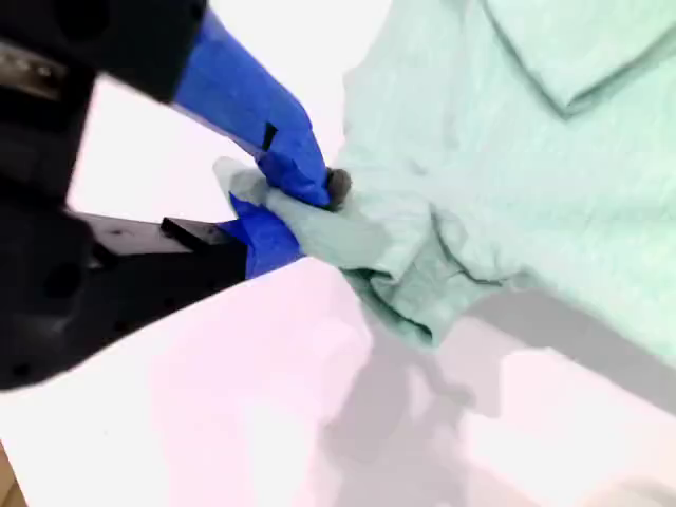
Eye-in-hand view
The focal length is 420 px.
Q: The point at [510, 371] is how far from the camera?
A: Roughly 4.8 inches.
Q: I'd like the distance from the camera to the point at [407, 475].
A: Roughly 5.3 inches.
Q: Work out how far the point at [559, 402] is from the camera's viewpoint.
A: Roughly 4.4 inches.
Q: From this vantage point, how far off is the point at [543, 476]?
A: Roughly 4.4 inches.
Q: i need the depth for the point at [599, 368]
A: Roughly 4.3 inches.
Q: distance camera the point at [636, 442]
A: Roughly 4.0 inches.
